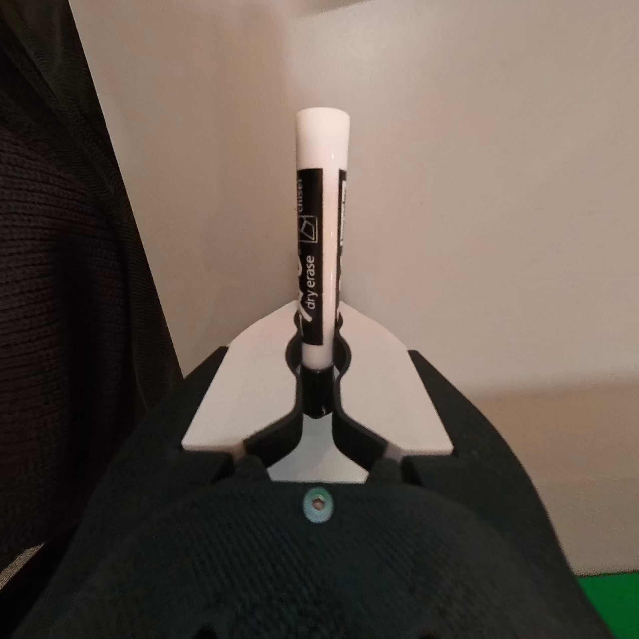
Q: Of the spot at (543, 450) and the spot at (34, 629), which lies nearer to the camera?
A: spot at (34, 629)
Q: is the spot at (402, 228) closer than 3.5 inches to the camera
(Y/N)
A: N
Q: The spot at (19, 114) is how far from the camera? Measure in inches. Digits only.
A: 6.1
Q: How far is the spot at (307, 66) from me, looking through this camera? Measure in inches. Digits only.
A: 5.3
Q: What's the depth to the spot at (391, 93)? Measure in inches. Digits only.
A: 5.3
